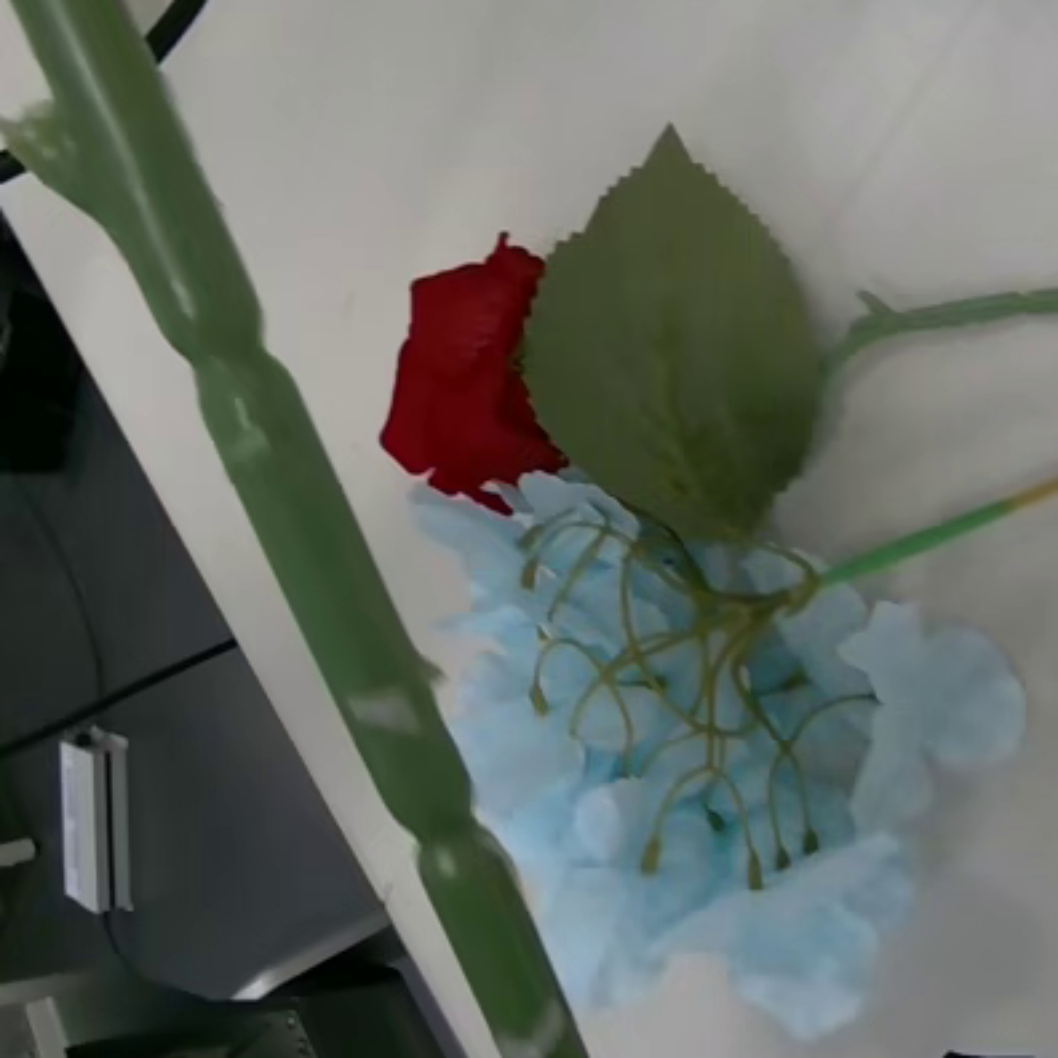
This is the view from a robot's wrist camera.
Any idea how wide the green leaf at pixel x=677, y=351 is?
8.9 cm.
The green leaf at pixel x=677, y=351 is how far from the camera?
28.5 cm.
